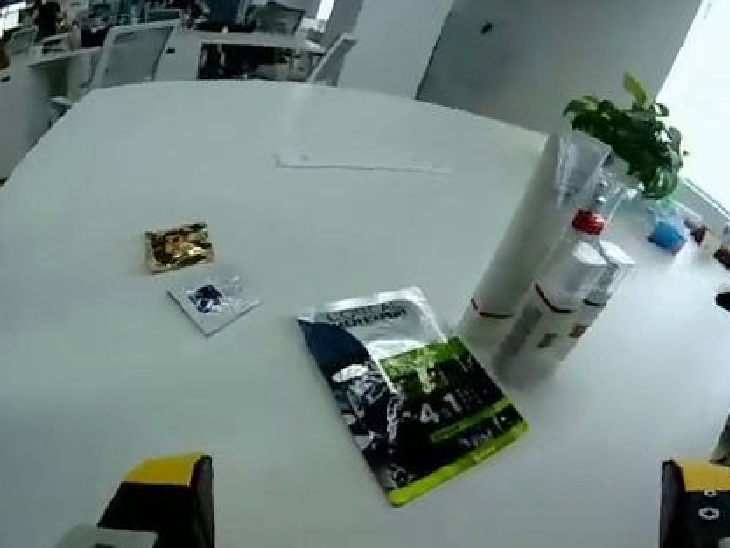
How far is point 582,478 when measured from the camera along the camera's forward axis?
0.663ft

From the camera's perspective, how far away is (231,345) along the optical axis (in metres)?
0.246

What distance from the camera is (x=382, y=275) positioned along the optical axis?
34.1 cm

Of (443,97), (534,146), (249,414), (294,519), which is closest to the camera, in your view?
(294,519)

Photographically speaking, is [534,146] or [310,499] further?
[534,146]

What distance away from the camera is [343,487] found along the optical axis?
184 mm

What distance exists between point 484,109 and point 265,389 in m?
3.385

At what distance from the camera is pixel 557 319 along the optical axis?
22.4cm

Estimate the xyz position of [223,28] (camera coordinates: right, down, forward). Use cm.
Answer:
(-120.6, -188.6, 227.8)

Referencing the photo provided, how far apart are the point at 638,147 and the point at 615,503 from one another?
3.014 ft

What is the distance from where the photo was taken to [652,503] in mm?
182

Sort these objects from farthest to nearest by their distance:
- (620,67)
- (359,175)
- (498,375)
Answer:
1. (620,67)
2. (359,175)
3. (498,375)

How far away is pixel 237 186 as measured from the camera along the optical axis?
1.368 ft

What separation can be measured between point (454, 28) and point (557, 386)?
3.954 meters

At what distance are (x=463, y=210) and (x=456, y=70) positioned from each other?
11.181 ft

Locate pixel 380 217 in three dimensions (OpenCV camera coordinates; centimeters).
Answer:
(1.7, -6.5, 42.8)

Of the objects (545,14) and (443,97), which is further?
(443,97)

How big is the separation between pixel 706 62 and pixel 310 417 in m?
2.830

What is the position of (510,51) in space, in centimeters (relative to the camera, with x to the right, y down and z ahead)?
(115.9, -199.1, 265.2)

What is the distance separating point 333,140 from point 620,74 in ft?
8.213

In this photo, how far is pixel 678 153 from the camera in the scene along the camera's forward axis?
0.759 meters

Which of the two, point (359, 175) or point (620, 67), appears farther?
point (620, 67)

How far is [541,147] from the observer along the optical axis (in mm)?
1123
